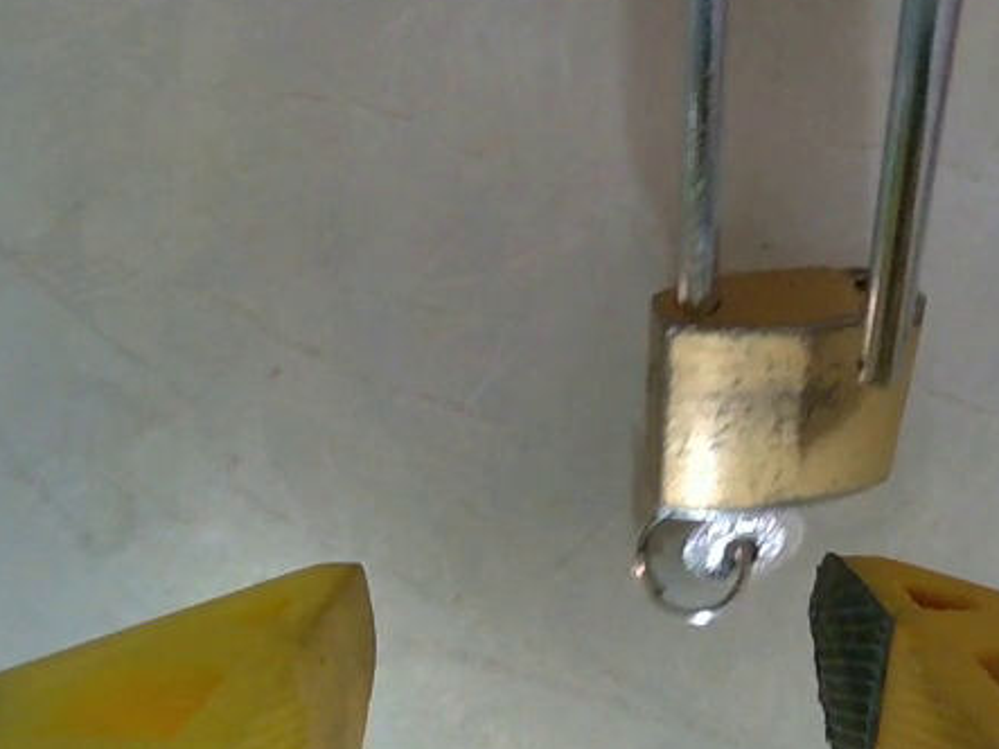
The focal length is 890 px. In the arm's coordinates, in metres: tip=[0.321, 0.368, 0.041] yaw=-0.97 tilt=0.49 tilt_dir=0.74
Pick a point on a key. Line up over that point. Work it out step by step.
Key: at (709, 556)
Spot straight below the gripper: (608, 539)
Error right in the image ≈ 0.013 m
Error up in the image ≈ -0.002 m
Image right, in the arm's axes = (cos(yaw), sin(yaw)) = (cos(-0.97), sin(-0.97)) = (0.565, -0.825)
Image up, in the arm's axes = (-sin(yaw), cos(yaw)) = (0.825, 0.565)
Move = error right * image right + error up * image up = 0.013 * (0.565, -0.825) + (-0.002) * (0.825, 0.565) = (0.006, -0.012) m
Goal = tip + move = (0.321, 0.368) + (0.006, -0.012) = (0.327, 0.356) m
Distance to move = sqrt(0.006^2 + (-0.012)^2) = 0.013 m
Already lined up (within 0.02 m)? 0.013 < 0.02, so yes
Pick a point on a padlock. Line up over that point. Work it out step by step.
Padlock: at (772, 409)
Spot straight below the gripper: (608, 539)
Error right in the image ≈ 0.019 m
Error up in the image ≈ 0.020 m
Image right, in the arm's axes = (cos(yaw), sin(yaw)) = (cos(-0.97), sin(-0.97)) = (0.565, -0.825)
Image up, in the arm's axes = (-sin(yaw), cos(yaw)) = (0.825, 0.565)
Move = error right * image right + error up * image up = 0.019 * (0.565, -0.825) + 0.020 * (0.825, 0.565) = (0.027, -0.004) m
Goal = tip + move = (0.321, 0.368) + (0.027, -0.004) = (0.348, 0.364) m
Distance to move = sqrt(0.027^2 + (-0.004)^2) = 0.027 m
Already lined up (within 0.02 m)? 0.027 >= 0.02, so no
